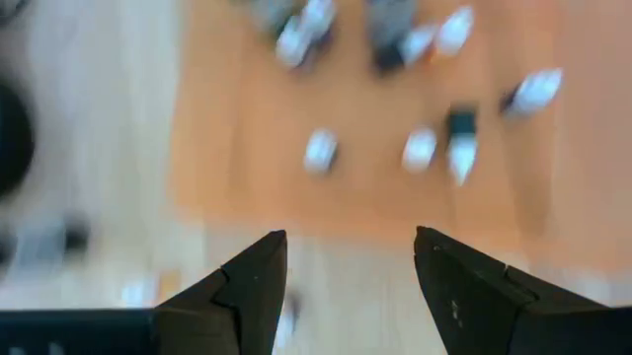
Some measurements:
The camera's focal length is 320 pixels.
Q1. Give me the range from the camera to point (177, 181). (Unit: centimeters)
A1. 25.7

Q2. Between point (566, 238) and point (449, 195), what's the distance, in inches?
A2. 3.2

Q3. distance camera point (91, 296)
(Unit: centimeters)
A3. 26.6

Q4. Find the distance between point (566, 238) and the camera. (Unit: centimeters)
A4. 21.4

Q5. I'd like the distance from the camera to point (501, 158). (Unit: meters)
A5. 0.221

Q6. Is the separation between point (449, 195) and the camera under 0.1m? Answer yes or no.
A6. No

